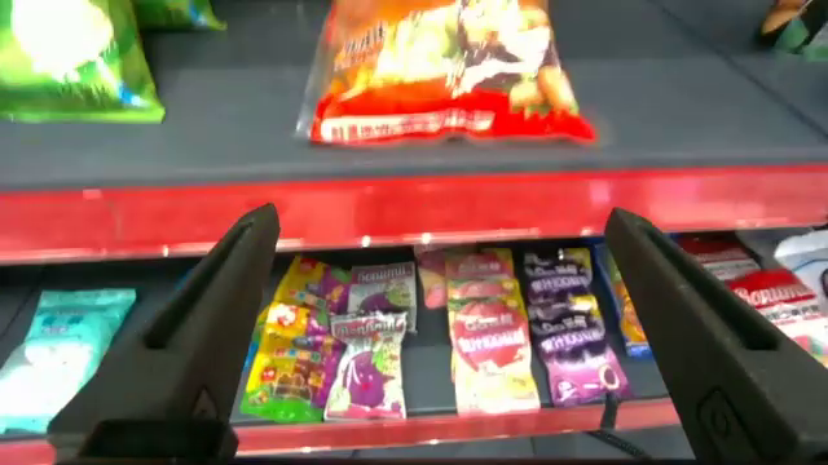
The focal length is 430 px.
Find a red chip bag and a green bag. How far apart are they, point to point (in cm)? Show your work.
Red chip bag: pixel (446, 65), depth ~ 24.6 cm
Green bag: pixel (71, 58), depth ~ 26.4 cm
Gap in the image plane ~ 23.2 cm
Depth gap = 26.4 - 24.6 = 1.8 cm
Distance = sqrt(gap in the image plane**2 + depth gap**2) = sqrt(23.2**2 + 1.8**2) = 23.3 cm
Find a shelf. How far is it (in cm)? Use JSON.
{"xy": [118, 207], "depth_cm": 24.2}
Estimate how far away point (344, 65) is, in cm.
26.1
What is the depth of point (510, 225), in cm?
25.5
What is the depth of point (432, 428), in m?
0.560
